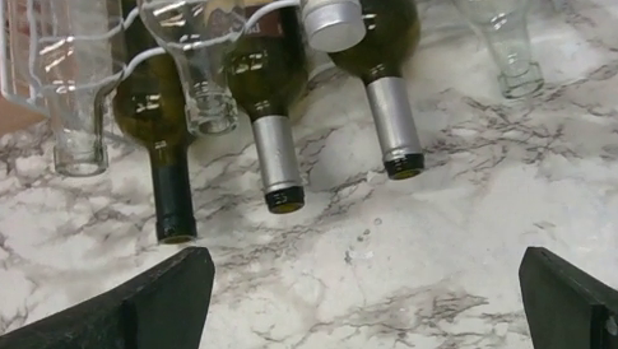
Q: From this vantage point, how far off is point (487, 333)?
Options: 37.2 cm | 20.0 cm
A: 37.2 cm
Q: Say whether point (609, 163) is located less than 20 cm from the camera that shot this.
Options: No | Yes
A: No
Q: Estimate the real-world distance between point (609, 163) and point (18, 59).
Options: 130.6 cm | 41.4 cm | 89.1 cm | 60.7 cm
A: 41.4 cm
Q: Quick one: depth of point (373, 8)?
Options: 38.2 cm | 82.8 cm
A: 38.2 cm
Q: How far off is point (590, 116) from point (487, 333)?
Options: 26.8 cm | 17.3 cm
A: 17.3 cm
